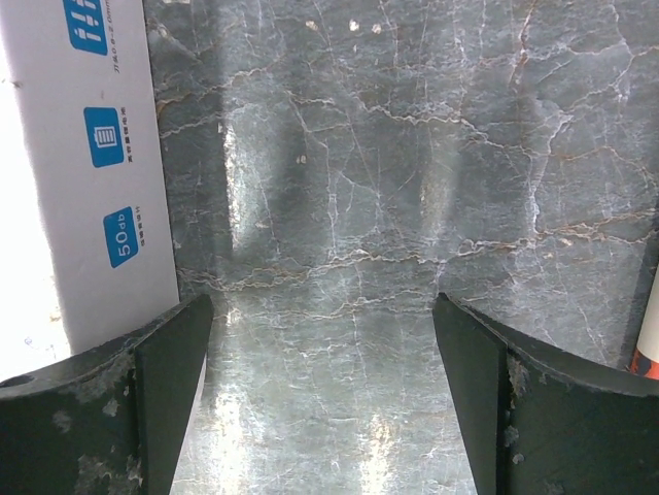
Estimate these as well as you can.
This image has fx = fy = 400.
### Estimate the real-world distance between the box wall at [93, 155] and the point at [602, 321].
Around 0.178m.

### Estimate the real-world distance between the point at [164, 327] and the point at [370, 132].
Around 0.088m.

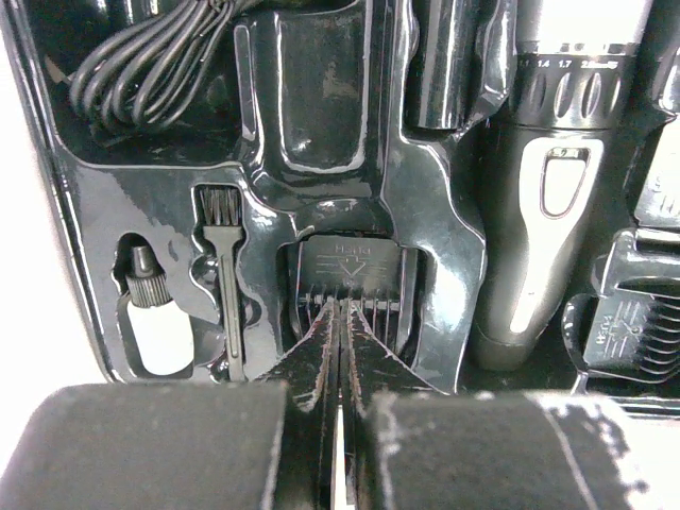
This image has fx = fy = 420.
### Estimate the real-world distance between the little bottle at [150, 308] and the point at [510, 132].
Around 0.139m.

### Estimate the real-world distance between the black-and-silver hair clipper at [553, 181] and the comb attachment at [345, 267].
Around 0.074m.

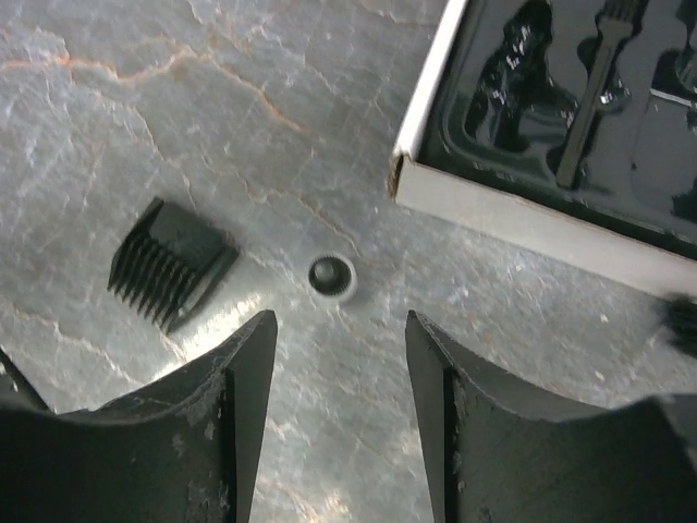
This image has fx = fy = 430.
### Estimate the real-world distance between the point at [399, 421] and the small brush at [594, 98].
Around 0.154m.

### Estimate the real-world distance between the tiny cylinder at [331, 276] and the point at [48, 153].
Around 0.173m.

